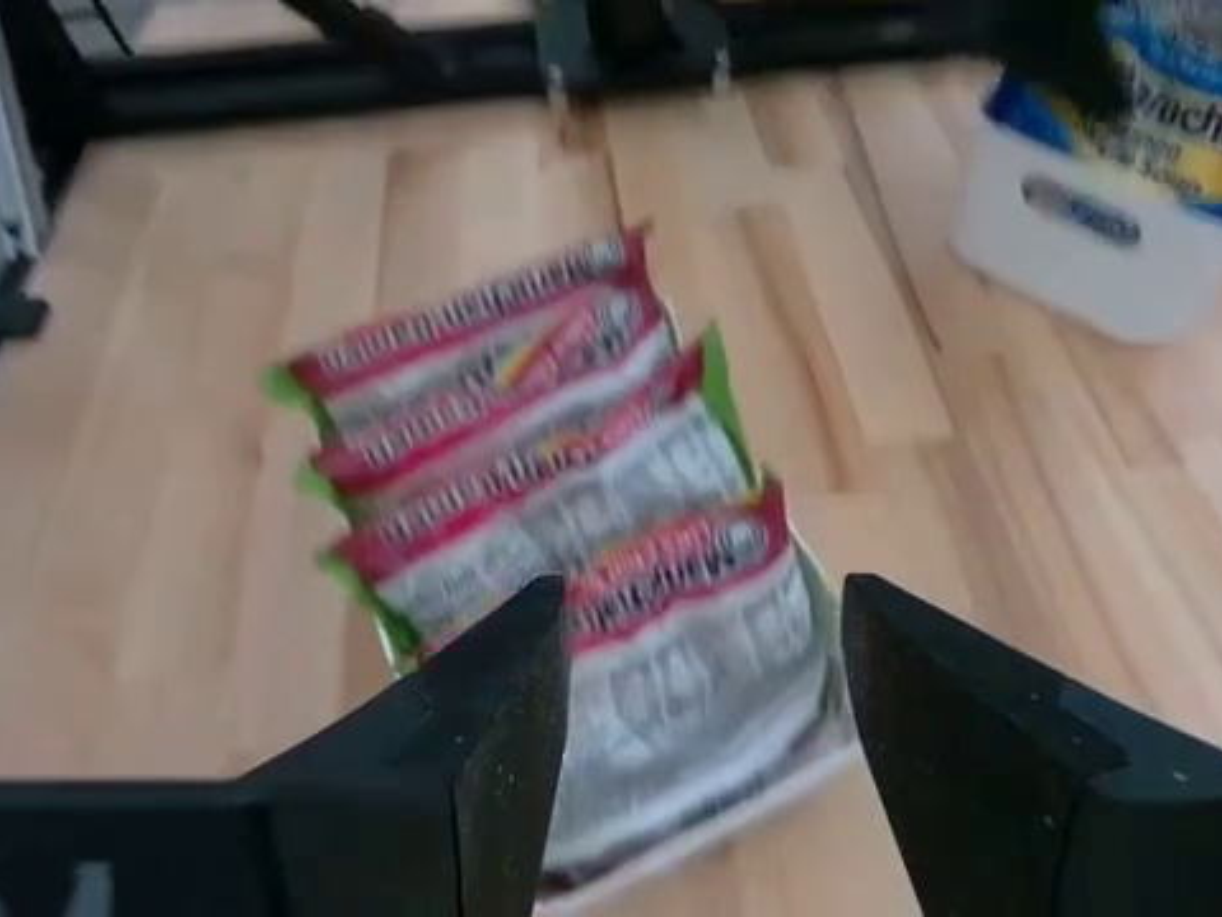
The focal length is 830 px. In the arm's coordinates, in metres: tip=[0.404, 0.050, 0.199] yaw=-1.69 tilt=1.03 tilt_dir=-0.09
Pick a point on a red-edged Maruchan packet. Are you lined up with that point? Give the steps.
Red-edged Maruchan packet: pixel (426, 352)
Spot straight below the gripper: (695, 861)
Gap right in the picture ≈ -0.083 m
Gap up in the picture ≈ 0.141 m
Picture right, in the arm's axes = (cos(yaw), sin(yaw)) = (cos(-1.69), sin(-1.69)) = (-0.119, -0.993)
Picture up, in the arm's axes = (-sin(yaw), cos(yaw)) = (0.993, -0.119)
Move = gap right × picture right + gap up × picture up = -0.083 × (-0.119, -0.993) + 0.141 × (0.993, -0.119) = (0.150, 0.066) m
New position = tip + move = (0.404, 0.050) + (0.150, 0.066) = (0.554, 0.116) m
Distance to move = √(0.150² + 0.066²) = 0.164 m
Lined up (within 0.02 m)? 0.164 ≥ 0.02, so no
